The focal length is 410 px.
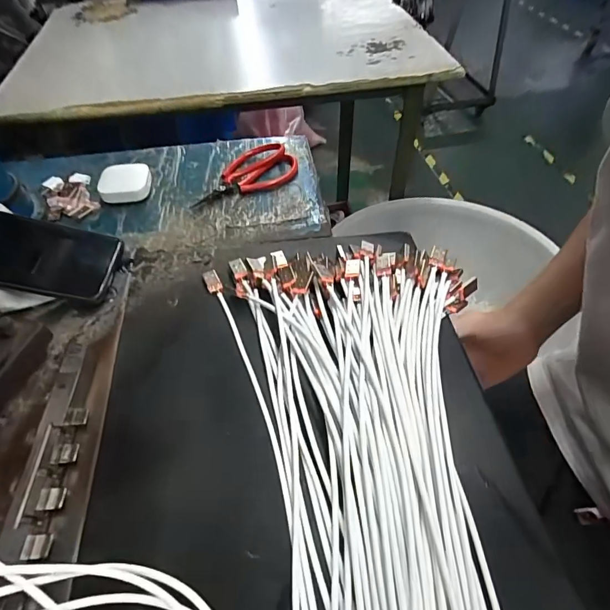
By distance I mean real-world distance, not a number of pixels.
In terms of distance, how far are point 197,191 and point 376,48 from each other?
20.85 inches

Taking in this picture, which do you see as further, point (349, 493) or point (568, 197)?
point (568, 197)

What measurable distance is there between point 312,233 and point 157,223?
0.503 feet

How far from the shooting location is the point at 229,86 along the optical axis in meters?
1.393

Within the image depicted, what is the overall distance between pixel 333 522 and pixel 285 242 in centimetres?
24.0

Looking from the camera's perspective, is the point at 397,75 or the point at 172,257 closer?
the point at 172,257

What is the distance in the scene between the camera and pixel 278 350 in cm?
29.8

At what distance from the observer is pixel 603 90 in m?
2.076

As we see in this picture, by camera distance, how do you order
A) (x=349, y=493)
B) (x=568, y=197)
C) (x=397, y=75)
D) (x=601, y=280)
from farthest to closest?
(x=568, y=197) > (x=397, y=75) > (x=601, y=280) > (x=349, y=493)

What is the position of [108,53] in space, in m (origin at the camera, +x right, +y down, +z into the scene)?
(-0.542, -0.693, 1.129)

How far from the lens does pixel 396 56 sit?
722 millimetres

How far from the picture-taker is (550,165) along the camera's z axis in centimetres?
187.7

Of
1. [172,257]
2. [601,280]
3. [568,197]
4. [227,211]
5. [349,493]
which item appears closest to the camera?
[349,493]

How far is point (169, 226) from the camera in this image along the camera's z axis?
1.315ft

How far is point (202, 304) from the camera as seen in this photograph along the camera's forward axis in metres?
0.337

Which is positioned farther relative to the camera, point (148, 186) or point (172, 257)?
point (148, 186)

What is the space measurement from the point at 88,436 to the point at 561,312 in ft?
1.402

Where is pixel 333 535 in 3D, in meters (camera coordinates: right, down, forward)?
(0.015, 0.126, 0.223)

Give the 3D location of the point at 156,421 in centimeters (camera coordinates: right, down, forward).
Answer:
(-10.1, 7.9, 27.8)

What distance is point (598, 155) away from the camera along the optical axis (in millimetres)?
1879

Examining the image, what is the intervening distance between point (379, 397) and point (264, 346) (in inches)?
3.77

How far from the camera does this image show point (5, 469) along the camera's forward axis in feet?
0.838

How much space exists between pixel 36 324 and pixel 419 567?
289 millimetres
